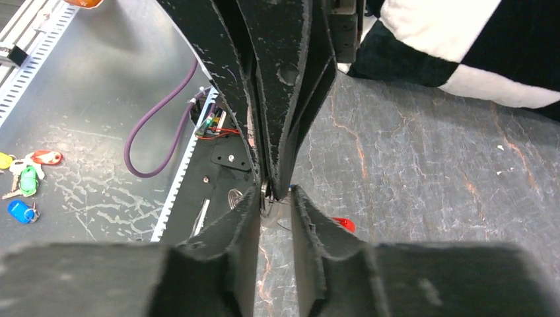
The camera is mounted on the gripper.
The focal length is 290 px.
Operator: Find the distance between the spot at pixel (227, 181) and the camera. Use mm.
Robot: 455 mm
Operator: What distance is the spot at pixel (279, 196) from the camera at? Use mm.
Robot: 157 mm
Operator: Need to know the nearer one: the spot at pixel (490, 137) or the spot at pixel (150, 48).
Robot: the spot at pixel (490, 137)
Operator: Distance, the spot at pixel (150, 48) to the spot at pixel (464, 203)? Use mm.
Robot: 621 mm
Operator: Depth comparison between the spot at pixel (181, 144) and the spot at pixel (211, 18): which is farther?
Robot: the spot at pixel (181, 144)
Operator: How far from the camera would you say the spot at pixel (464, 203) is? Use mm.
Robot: 441 mm
